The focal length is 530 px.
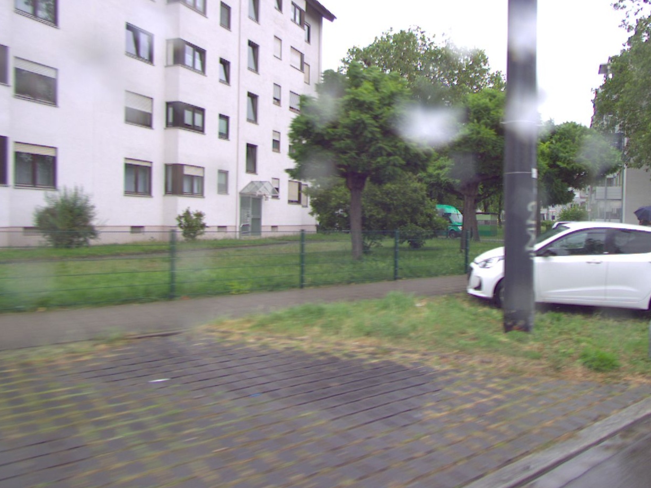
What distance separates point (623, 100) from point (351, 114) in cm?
2685

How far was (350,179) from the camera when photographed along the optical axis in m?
13.5

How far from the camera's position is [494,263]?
851 centimetres

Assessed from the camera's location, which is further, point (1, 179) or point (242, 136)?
point (242, 136)

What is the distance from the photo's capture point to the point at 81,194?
2072cm

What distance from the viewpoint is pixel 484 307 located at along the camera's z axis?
26.0 ft

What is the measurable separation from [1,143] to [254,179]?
13.9 metres

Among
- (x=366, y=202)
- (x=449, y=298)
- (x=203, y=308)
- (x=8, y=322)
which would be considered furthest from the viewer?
(x=366, y=202)

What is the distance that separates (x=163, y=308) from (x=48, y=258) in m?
9.30

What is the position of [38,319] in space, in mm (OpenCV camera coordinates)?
(-3627, 912, 6998)

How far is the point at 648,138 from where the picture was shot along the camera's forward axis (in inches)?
1153

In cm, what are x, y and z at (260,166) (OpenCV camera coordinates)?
(-367, -429, 3031)

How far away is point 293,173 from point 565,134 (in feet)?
32.6

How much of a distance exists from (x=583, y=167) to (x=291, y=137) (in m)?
10.4

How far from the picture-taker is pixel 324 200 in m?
16.9

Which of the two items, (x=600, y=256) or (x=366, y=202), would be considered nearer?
(x=600, y=256)

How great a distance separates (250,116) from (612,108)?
86.6 feet

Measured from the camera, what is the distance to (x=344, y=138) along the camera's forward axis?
11863mm

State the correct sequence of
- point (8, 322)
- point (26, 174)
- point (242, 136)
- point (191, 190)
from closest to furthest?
point (8, 322) < point (26, 174) < point (191, 190) < point (242, 136)

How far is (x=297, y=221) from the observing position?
1358 inches

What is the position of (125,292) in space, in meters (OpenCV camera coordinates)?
(-3.13, 0.73, 8.56)

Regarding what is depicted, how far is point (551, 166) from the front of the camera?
17.1 metres

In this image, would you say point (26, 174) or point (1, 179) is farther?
point (26, 174)
